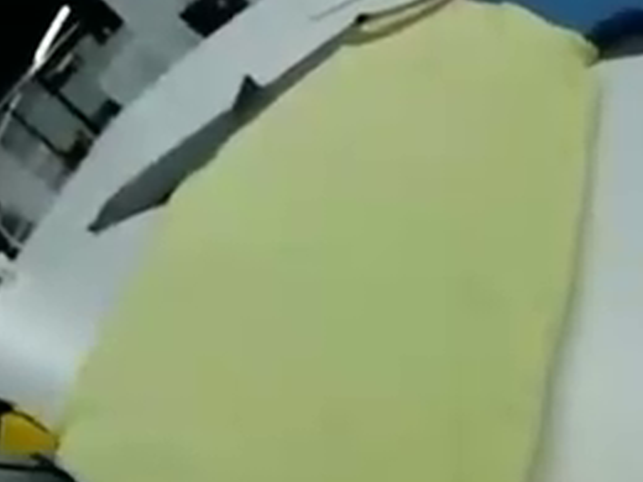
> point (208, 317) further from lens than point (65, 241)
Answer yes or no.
no
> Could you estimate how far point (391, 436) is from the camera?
15.0cm
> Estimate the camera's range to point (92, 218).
80.8cm
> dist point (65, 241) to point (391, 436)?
91.6cm
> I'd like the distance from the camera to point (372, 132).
29.1cm
